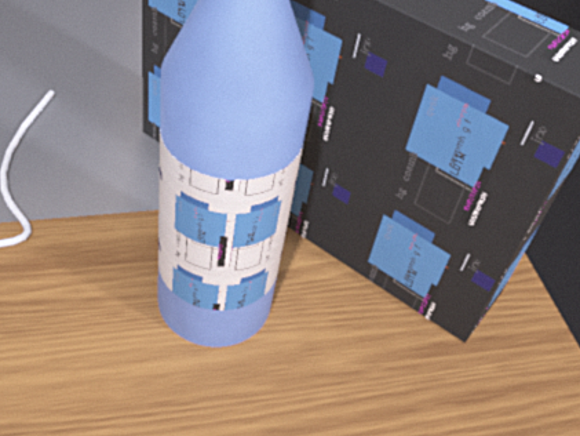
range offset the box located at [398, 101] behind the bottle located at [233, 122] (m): 0.086
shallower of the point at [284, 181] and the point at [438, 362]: point at [284, 181]
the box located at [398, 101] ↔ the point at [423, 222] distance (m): 0.083
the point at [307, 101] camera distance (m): 0.359
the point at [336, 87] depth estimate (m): 0.449
